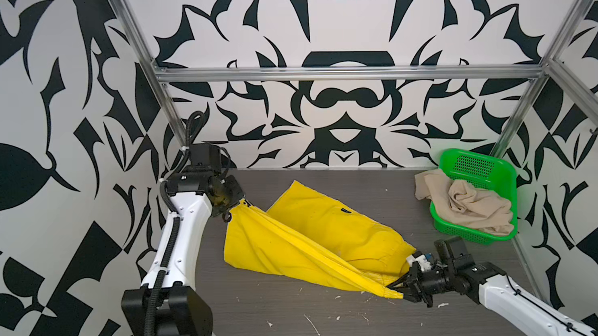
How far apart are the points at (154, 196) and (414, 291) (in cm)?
84.3
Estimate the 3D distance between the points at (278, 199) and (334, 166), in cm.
29.3
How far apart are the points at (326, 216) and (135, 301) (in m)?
0.719
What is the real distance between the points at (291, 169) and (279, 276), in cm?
49.0
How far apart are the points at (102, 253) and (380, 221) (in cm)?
81.8
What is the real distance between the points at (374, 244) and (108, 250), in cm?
74.5
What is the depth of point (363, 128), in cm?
115.6
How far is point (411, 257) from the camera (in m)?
0.837
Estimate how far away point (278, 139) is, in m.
1.173
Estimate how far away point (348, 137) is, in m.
1.171
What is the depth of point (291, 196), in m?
1.146
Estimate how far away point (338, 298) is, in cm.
90.2
